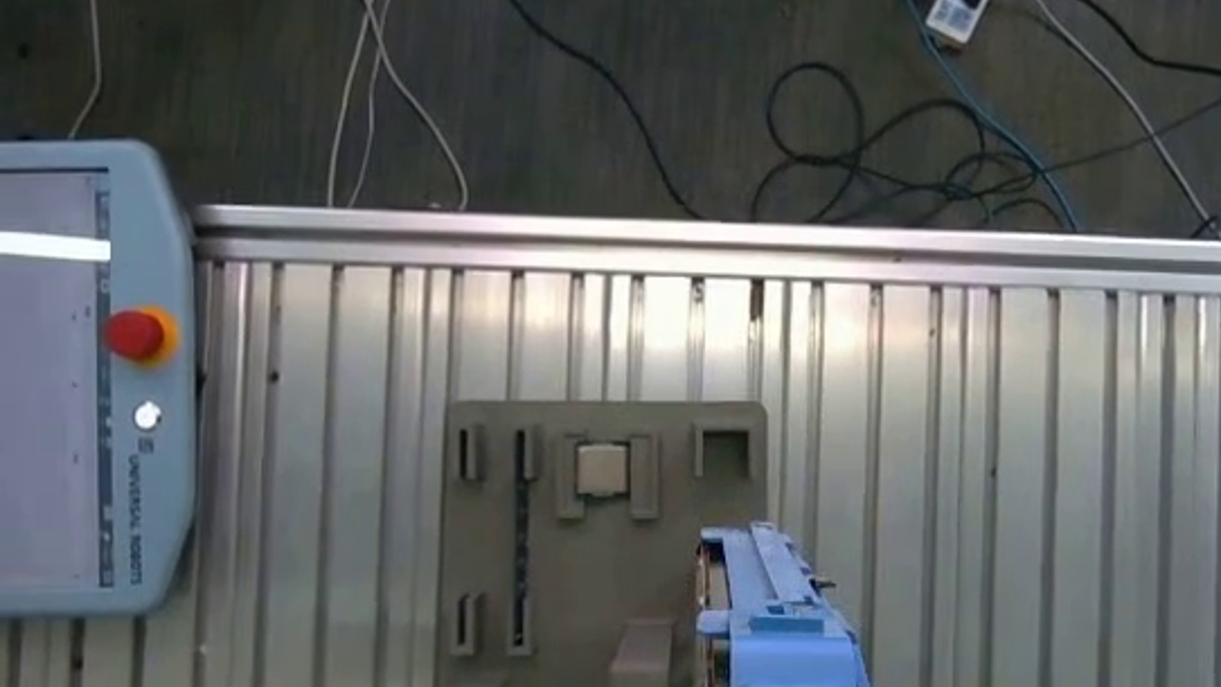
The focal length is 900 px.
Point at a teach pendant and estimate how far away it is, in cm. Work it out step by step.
Position in the image: (70, 388)
Edge pixels: (97, 140), (97, 613)
Size in the image = 613 - 140 = 473 px
Real size ~ 29.4 cm
Depth = focal length * real size / size in the image = 900 * 29.4 / 473 = 55.9 cm
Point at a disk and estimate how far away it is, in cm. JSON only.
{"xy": [780, 622], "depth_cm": 13.9}
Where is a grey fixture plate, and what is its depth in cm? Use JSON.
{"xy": [530, 589], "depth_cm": 57.7}
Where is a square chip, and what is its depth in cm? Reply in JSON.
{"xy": [600, 467], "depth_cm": 57.4}
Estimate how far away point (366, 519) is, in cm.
58.8
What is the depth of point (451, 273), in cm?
59.5
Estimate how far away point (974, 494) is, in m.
0.596
